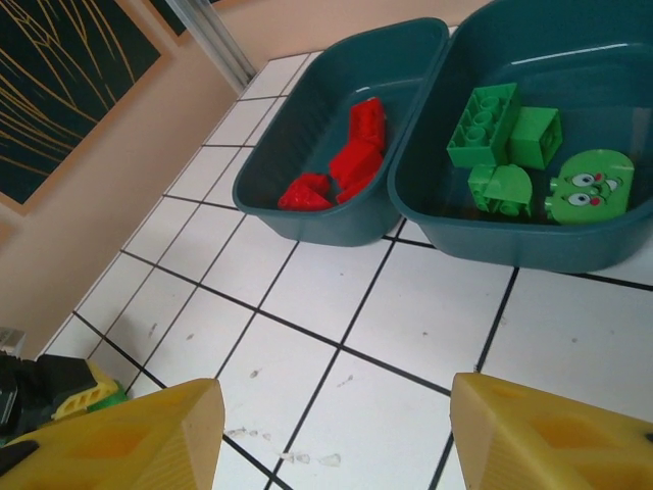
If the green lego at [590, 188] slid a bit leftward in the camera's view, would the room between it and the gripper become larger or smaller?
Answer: smaller
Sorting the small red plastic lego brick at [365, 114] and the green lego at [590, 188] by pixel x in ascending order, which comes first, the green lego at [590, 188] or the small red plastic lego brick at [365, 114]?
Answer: the small red plastic lego brick
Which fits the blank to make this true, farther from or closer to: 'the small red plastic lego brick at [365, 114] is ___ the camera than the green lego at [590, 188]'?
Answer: farther from
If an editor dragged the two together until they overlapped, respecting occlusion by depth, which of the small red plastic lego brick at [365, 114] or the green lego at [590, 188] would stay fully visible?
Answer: the green lego
